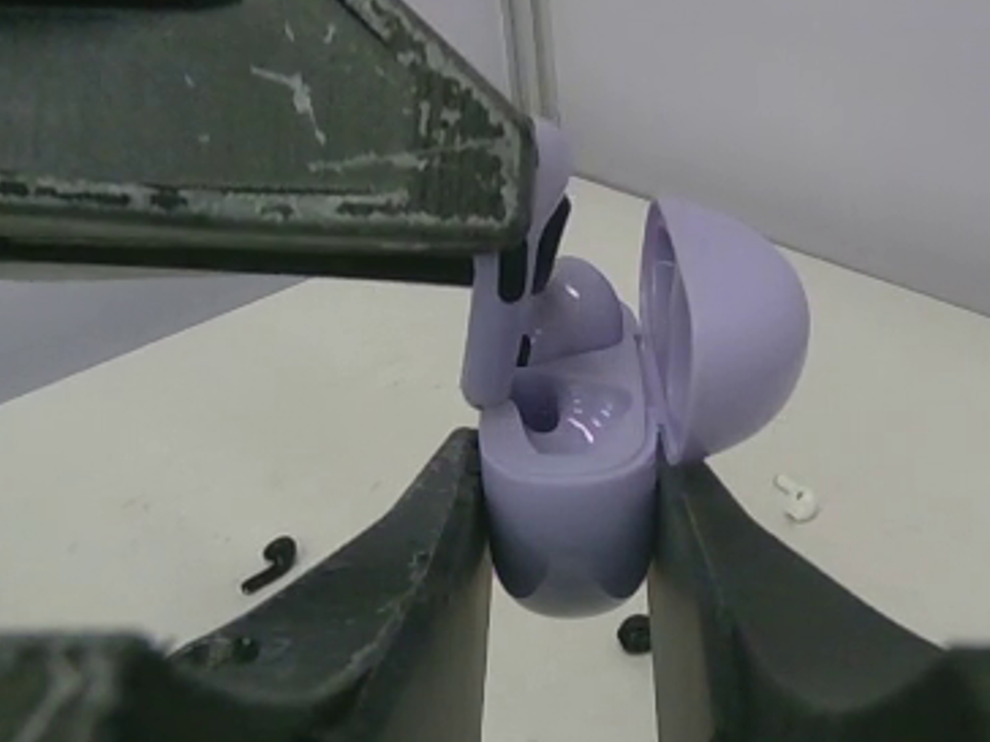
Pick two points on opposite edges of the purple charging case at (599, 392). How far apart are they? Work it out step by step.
True size: about 5.1 cm
Endpoints: (505, 586), (693, 203)
Apparent size = sqrt((693 - 505)^2 + (586 - 203)^2) = 427 px
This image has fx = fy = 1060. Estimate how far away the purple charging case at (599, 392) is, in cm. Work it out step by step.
Distance from the camera = focal length * true size / apparent size = 1060 * 5.1 / 427 = 12.7 cm
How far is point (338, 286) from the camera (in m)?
0.742
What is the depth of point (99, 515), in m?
0.534
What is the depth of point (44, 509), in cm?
54.0
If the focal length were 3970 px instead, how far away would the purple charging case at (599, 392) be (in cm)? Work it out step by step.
Distance from the camera = focal length * true size / apparent size = 3970 * 5.1 / 427 = 47.4 cm
